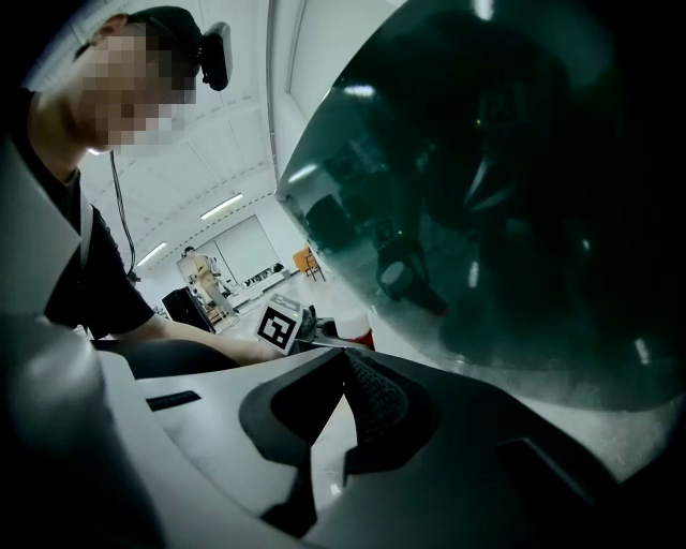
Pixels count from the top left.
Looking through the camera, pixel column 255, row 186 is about 396.6 centimetres away.
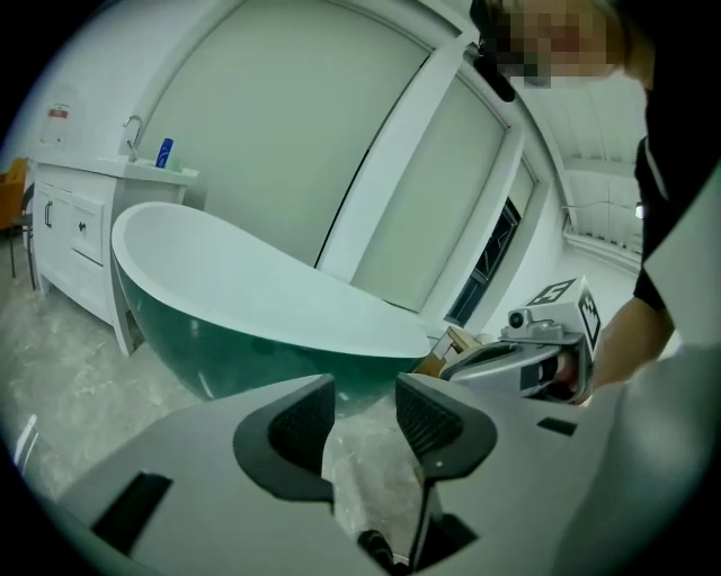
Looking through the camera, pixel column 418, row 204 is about 109.6 centimetres away.
